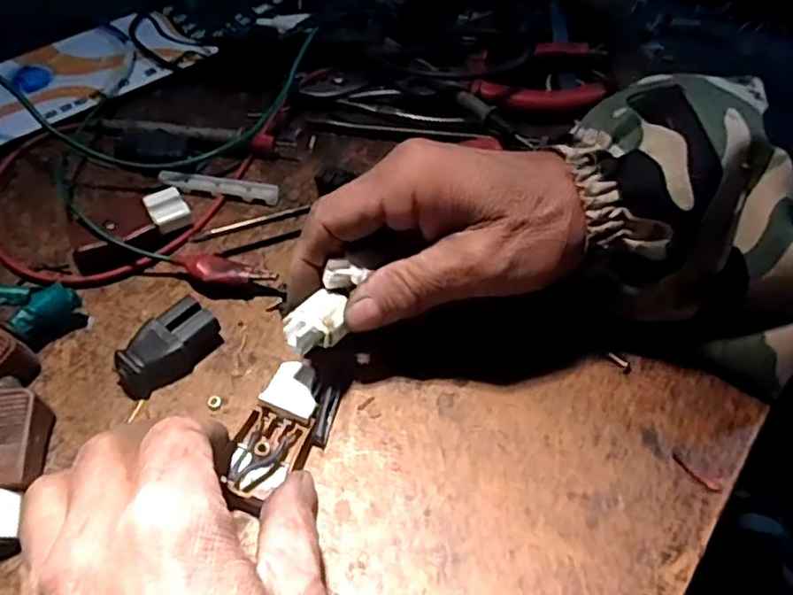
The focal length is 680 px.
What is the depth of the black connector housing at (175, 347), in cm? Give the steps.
Edges: (118, 381), (217, 319)
Physical span ≈ 5.3 cm
Apparent span = √((217 - 118)² + (381 - 319)²) = 117 px
Depth = focal length · physical span / apparent span = 680 · 5.3 / 117 = 30.8 cm
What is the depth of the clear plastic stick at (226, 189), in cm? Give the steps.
Edges: (158, 177), (279, 196)
Physical span ≈ 6.7 cm
Apparent span = √((279 - 158)² + (196 - 177)²) = 122 px
Depth = focal length · physical span / apparent span = 680 · 6.7 / 122 = 37.3 cm
